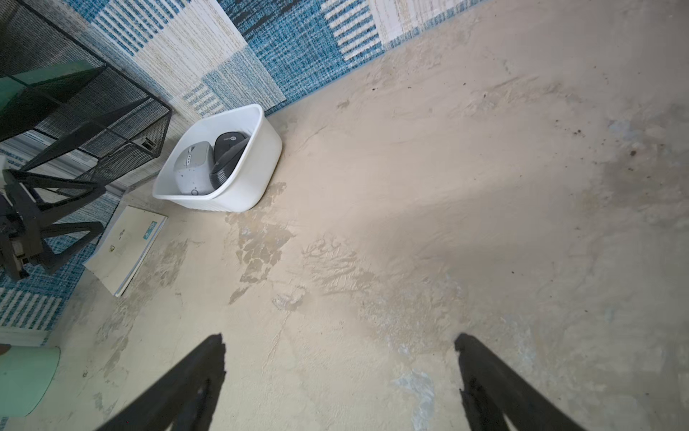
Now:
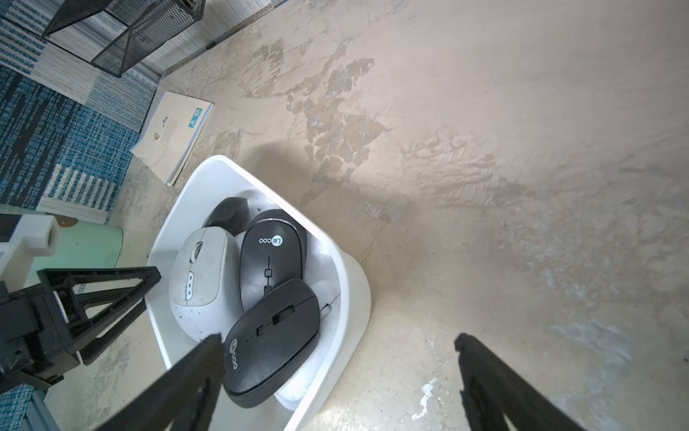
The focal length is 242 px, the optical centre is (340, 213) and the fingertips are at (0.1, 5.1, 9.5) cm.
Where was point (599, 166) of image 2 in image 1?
[410, 256]
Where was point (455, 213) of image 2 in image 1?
[334, 298]
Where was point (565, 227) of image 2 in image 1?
[395, 301]
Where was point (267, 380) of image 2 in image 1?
out of view
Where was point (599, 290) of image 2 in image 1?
[415, 346]
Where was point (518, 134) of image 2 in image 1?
[368, 236]
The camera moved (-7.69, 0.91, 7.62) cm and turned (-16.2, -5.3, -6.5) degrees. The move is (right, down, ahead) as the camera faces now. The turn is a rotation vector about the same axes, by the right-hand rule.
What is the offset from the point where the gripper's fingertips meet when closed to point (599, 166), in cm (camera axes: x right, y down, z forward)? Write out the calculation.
Same point in image 1: (410, 256)
Lens distortion: small
Without the rotation = (410, 256) rotated by (16.2, 5.3, 6.5) degrees = (432, 196)
Disparity in x = 432 - 599 = -167 px
Pixels from centre = 432 - 340 = 92 px
Depth = (focal length * move right - pixels from centre * move ahead) / disparity = (242 * (-7.69) - 92 * 7.62) / (-167) = (-1860.98 - 701.04) / (-167) = -2562.02 / (-167) = 15.3 cm
Right of the camera: about 16.5 cm
Down from the camera: about -2.7 cm
From the fingertips = (right, down, depth) - fingertips = (16.5, -2.7, 15.3) - (0.1, 5.1, 9.5) = (16.4, -7.8, 5.8) cm
Between the fingers? no
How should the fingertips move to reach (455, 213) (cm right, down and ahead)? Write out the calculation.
Same point in image 1: (334, 298)
Lens distortion: small
Without the rotation = (334, 298) rotated by (16.2, 5.3, 6.5) degrees = (351, 227)
Disparity in x = 351 - 455 = -104 px
Pixels from centre = 351 - 340 = 11 px
Depth = (focal length * move right - pixels from centre * move ahead) / disparity = (242 * (-7.69) - 11 * 7.62) / (-104) = (-1860.98 - 83.82) / (-104) = -1944.8 / (-104) = 18.7 cm
Right of the camera = (x - centre x) * depth / focal length = (455 - 340) * 18.7 / 242 = 8.9 cm
Down from the camera = (y - centre y) * depth / focal length = (213 - 213) * 18.7 / 242 = 0.0 cm
From the fingertips = (right, down, depth) - fingertips = (8.9, 0.0, 18.7) - (0.1, 5.1, 9.5) = (8.8, -5.1, 9.2) cm
Between the fingers? no
